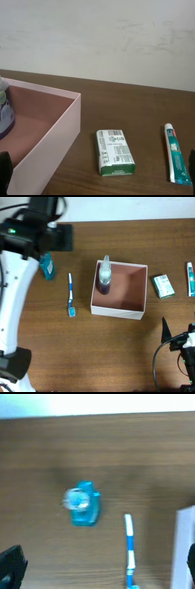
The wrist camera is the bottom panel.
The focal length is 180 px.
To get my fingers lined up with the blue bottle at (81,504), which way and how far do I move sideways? Left by 3.9 cm
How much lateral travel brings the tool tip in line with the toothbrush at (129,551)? Right by 4.5 cm
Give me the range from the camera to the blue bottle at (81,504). 25.2 cm
